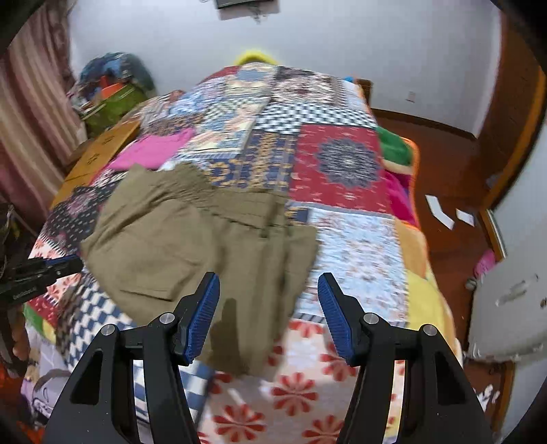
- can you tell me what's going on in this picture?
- black gripper fingers are reaching in over a bed with a colorful patchwork cover and a crumpled olive-brown cloth item on it, in a room with a reddish-brown floor.
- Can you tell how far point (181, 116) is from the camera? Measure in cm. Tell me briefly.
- Looks like 60.5 centimeters.
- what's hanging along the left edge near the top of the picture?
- a brownish curtain
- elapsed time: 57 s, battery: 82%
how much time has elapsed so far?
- 57 seconds have elapsed.
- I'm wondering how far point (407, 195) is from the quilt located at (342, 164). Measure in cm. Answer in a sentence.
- I'd say 17.0 centimeters.
